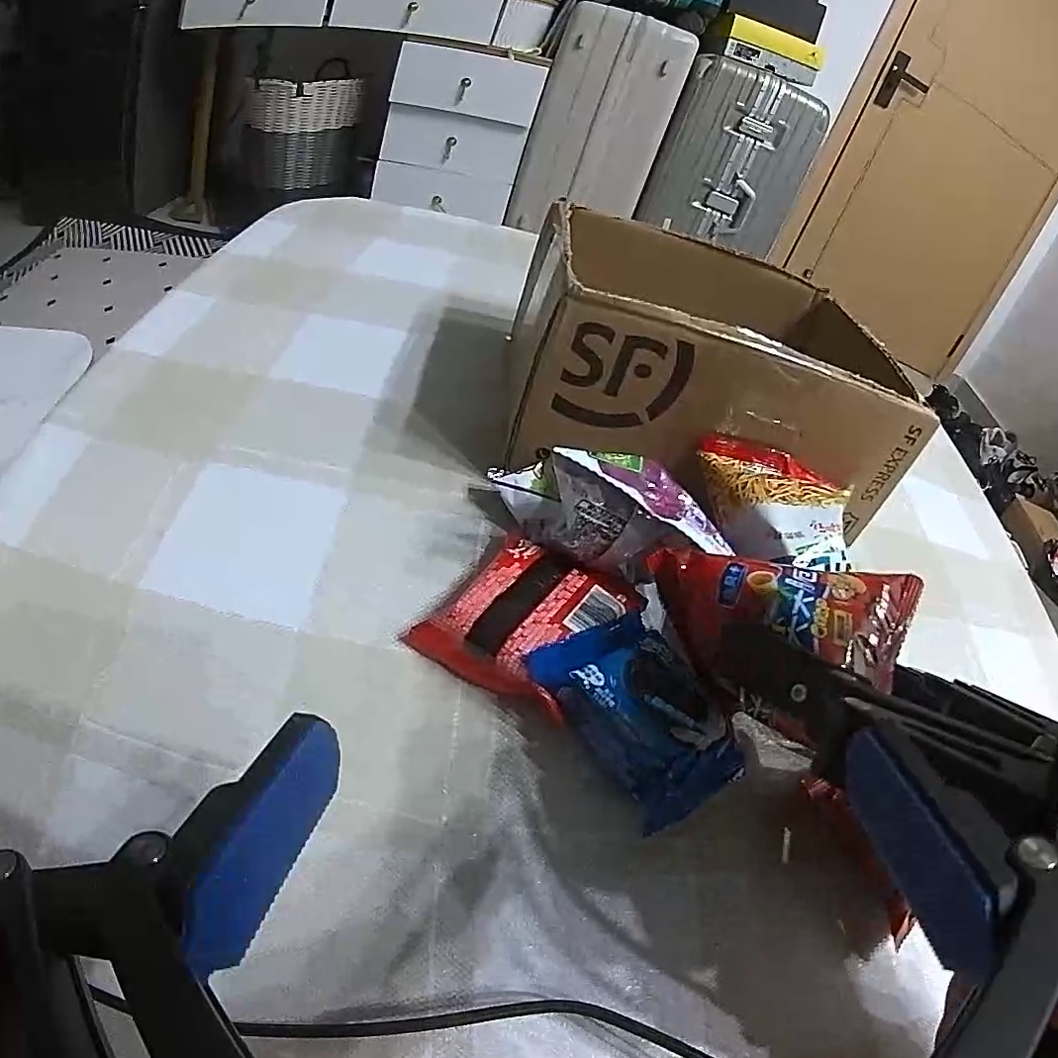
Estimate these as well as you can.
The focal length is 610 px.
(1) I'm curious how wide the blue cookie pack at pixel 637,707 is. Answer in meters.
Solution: That'd be about 0.047 meters.
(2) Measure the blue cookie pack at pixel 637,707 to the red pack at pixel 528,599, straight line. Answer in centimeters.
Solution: That's roughly 6.1 centimeters.
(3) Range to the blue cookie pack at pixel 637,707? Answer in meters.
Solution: Around 0.209 meters.
